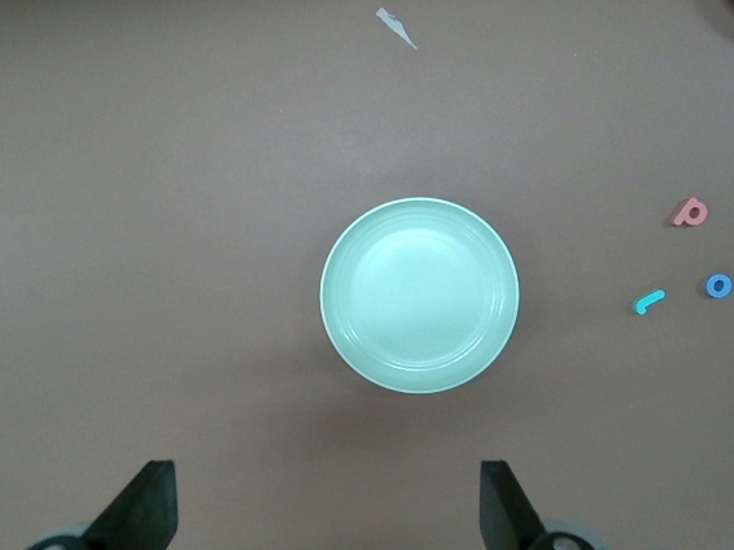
**Question:** depth from camera for the green plate at (419, 292)
(in millimeters) No need to be exact. Answer in JSON.
**Answer:** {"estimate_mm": 533}

**Question:** please estimate depth for the white scrap at (398, 28)
(in millimeters) No need to be exact. Answer in JSON.
**Answer:** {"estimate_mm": 517}

**Question:** Work out how far the spot at (168, 77) is from the camera's viewpoint. (in millimeters) No need to be exact. Answer in JSON.
**Answer:** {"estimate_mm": 526}

**Question:** camera to the spot at (513, 207) distance pls
(in millimeters) No need to be exact. Answer in JSON.
**Answer:** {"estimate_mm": 530}

**Question:** is the spot at (641, 469) closer than 1000 mm to the camera
Answer in JSON.
**Answer:** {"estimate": true}

